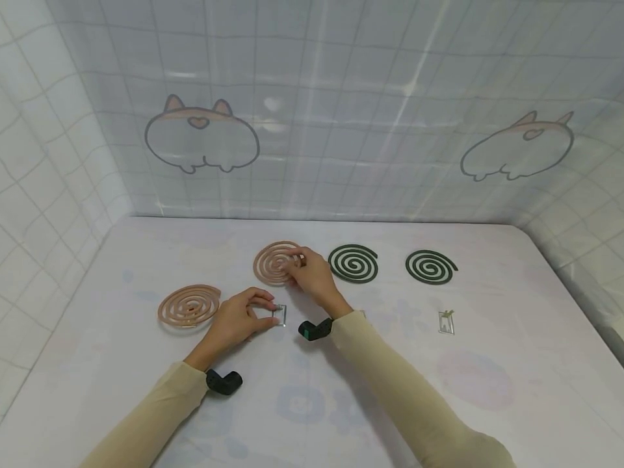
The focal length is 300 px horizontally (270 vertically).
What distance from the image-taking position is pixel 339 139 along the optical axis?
0.57m

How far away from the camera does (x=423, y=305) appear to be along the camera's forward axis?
0.61m

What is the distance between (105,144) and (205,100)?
0.23m

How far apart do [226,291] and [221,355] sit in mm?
144

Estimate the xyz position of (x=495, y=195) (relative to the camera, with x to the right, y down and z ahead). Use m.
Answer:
(0.420, -0.098, 0.728)

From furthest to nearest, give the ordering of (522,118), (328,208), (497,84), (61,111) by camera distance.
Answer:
(328,208) > (522,118) > (497,84) > (61,111)

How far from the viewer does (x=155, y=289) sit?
58.1cm

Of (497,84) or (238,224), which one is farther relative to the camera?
(238,224)

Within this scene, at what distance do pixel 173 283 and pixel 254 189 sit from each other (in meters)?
0.28

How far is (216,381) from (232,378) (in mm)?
26

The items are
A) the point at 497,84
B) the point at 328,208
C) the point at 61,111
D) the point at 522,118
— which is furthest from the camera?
the point at 328,208

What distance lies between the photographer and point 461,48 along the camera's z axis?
17.96 inches

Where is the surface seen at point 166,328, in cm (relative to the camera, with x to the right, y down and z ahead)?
(-26.4, 19.0, 52.8)

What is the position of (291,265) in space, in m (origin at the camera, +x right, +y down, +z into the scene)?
(-0.042, 0.069, 0.592)

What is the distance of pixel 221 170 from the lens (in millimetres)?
605

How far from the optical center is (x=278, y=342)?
53.4 cm

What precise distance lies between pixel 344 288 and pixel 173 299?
1.103 feet

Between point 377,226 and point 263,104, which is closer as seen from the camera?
point 263,104

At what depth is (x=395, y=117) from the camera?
0.54m

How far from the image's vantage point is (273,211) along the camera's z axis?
721mm

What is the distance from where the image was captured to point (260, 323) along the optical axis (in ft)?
1.73

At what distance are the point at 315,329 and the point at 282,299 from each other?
0.393 ft

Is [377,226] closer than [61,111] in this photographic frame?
No
